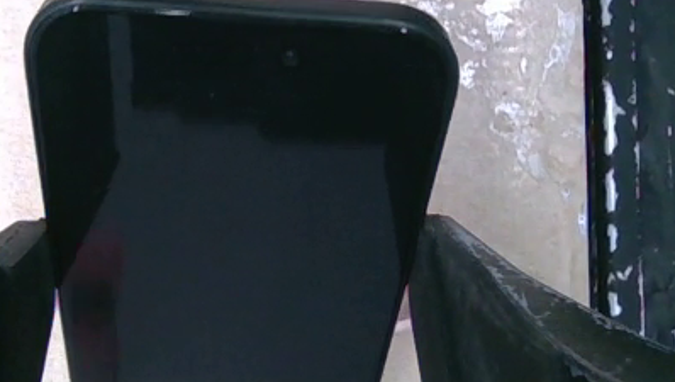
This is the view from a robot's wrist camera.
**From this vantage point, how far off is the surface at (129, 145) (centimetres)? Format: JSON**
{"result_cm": 12.3}

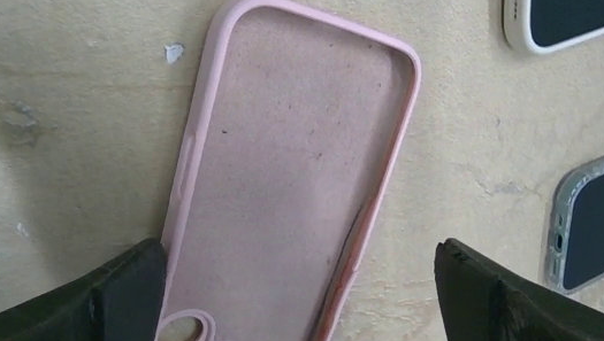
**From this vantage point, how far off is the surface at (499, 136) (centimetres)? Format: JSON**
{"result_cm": 21.6}

